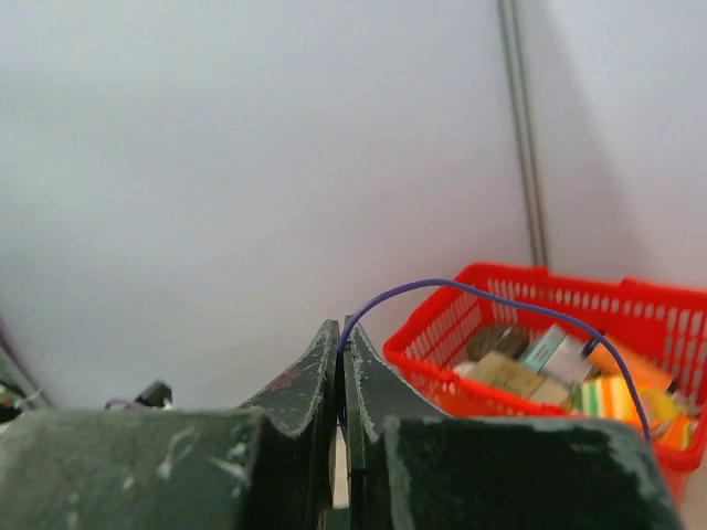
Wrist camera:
Q: Does the camera see point (344,254) at a greater distance than point (95,289)? Reply YES or NO.
A: YES
Q: Along the viewing direction, how far away is point (362,61) in m? Digits only.
A: 0.733
Q: How far is point (33,63) from where the picture was taken in m? Digits only.
A: 0.586
Q: Compute the depth of point (252,364) in camera coordinates. Use m. Digits only.
A: 0.842
Q: depth check: point (538,209) vs point (404,329), which is farther
A: point (538,209)
Q: dist point (33,63) to point (344,254) in m? Digits only.
A: 0.550
Q: Distance of point (538,209) relative to point (362,61) in m? Digits only.
A: 0.490
